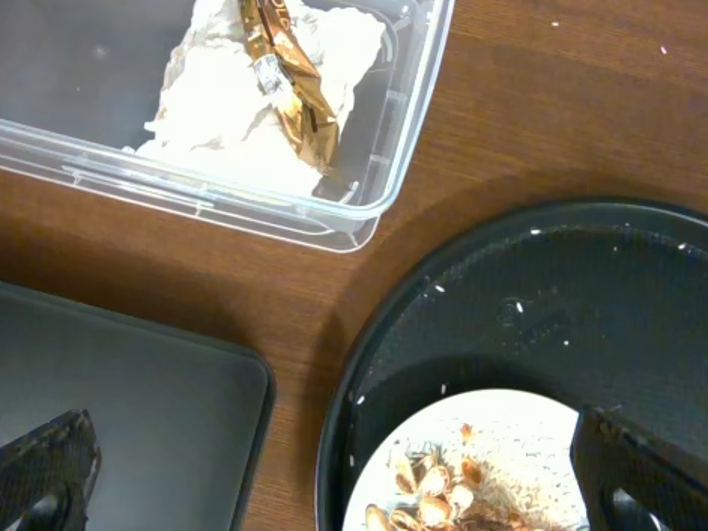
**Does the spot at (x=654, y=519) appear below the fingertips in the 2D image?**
yes

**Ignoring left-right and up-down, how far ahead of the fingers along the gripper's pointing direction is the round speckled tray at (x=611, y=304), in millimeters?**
204

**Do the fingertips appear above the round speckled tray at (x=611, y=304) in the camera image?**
no

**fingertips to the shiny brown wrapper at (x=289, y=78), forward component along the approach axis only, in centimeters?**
24.2

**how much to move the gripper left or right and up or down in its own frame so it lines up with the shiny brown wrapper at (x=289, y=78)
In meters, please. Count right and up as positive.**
-0.030, 0.041

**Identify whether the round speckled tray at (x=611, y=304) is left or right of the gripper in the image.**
right

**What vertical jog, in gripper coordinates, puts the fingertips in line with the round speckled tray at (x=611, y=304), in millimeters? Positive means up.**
-94

